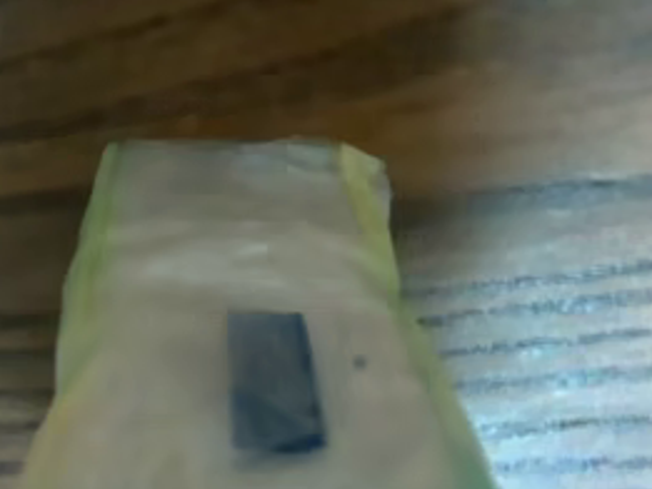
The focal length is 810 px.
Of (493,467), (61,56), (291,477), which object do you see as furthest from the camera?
(493,467)

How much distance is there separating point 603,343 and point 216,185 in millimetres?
46

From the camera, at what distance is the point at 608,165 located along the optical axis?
0.267 feet

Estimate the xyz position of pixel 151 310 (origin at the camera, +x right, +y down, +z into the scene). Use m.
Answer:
(-0.014, 0.005, 0.064)

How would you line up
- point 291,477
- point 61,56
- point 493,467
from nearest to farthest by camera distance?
point 291,477
point 61,56
point 493,467

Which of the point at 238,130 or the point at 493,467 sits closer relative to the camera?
the point at 238,130

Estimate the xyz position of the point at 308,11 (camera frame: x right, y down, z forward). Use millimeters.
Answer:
(-2, -21, 74)

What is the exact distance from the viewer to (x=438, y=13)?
7.4 centimetres

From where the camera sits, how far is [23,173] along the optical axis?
0.082 m

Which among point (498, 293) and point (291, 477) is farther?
point (498, 293)

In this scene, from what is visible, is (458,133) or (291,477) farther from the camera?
(458,133)

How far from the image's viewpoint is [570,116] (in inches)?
3.11

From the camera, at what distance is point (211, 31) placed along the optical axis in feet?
0.245

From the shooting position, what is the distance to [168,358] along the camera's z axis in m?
0.061

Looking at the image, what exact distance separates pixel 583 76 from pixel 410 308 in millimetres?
29

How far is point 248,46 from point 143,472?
4.0 centimetres

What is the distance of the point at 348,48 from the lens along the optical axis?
2.98 inches

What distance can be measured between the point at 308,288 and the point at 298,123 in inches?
0.78

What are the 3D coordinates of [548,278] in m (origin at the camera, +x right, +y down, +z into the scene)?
(0.023, 0.003, 0.088)

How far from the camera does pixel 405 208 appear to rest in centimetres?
8.4

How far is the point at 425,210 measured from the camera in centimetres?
8.4

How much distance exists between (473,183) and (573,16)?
0.018 meters

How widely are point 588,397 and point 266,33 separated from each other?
5.4 centimetres
